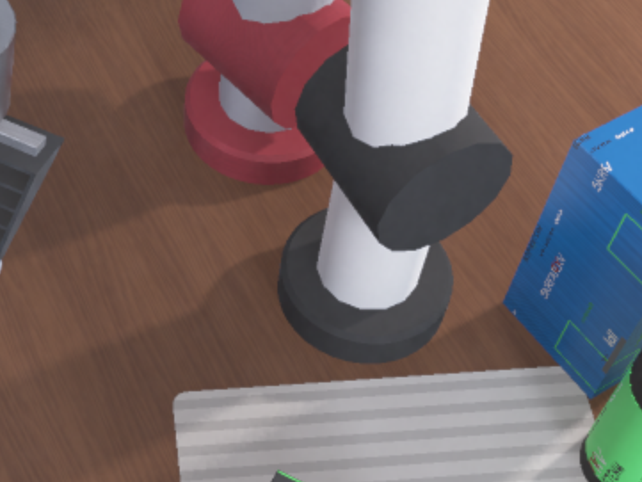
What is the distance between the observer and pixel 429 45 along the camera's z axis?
64.3cm

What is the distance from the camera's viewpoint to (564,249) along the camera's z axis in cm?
82.4

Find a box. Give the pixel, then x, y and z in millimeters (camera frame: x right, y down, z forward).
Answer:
(625, 244), at (185, 2, 771)

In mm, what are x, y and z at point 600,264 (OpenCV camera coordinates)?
(177, 15, 799)

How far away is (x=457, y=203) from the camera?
75.5 centimetres

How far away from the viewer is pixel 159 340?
85.8cm

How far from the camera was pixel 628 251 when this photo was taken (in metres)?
0.77

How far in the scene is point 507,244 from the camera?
948 mm

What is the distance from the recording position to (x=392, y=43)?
25.41 inches

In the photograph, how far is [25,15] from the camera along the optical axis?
104.1cm
